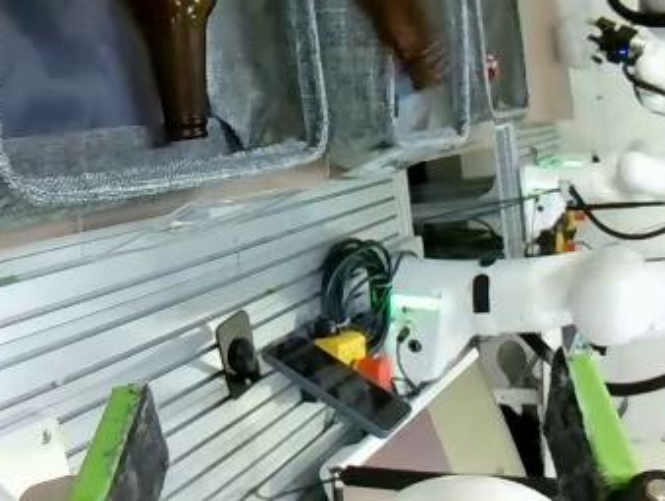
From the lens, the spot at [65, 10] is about 35 cm away.
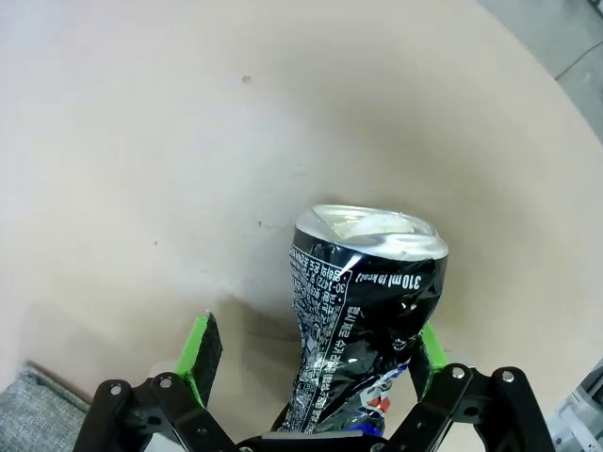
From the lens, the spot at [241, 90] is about 14 cm away.
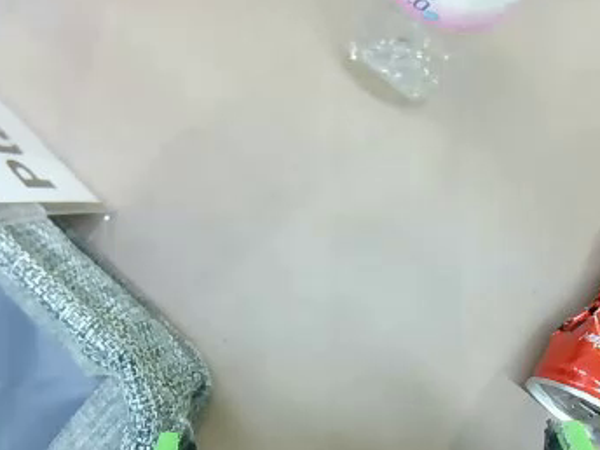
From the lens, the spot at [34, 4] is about 28 cm away.
